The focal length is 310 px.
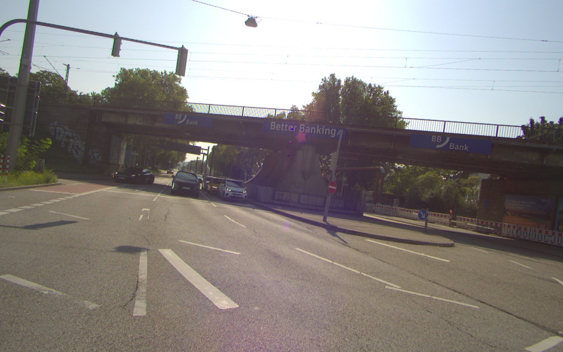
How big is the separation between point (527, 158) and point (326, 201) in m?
13.8

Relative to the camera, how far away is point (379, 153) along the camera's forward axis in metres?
27.0

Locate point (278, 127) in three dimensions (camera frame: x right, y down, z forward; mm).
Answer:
(-231, -3696, 24725)

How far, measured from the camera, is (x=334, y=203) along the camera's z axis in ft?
70.2

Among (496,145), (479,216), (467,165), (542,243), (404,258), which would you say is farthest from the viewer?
(479,216)

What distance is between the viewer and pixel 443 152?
22377 mm

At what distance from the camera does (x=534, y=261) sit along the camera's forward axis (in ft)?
38.9

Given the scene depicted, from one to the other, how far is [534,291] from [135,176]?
90.4ft

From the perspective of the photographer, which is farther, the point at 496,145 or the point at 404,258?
the point at 496,145

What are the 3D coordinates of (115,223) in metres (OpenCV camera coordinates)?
(-4.36, 1.20, 8.11)

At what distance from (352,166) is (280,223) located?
1472 inches

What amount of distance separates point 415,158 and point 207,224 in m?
21.3

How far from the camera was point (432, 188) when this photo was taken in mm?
36399

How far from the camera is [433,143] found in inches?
845

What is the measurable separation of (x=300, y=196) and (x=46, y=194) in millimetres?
16477

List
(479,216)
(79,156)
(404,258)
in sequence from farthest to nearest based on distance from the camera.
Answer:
1. (79,156)
2. (479,216)
3. (404,258)

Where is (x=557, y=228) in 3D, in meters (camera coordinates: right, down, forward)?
(20.10, 3.66, 22.35)

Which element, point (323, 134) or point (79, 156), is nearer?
point (323, 134)

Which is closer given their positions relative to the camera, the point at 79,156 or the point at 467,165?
the point at 467,165

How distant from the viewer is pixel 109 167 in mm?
33442

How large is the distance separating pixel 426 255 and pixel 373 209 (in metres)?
30.8

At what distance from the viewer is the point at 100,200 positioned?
12.7 meters

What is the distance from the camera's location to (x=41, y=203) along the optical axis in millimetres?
9816
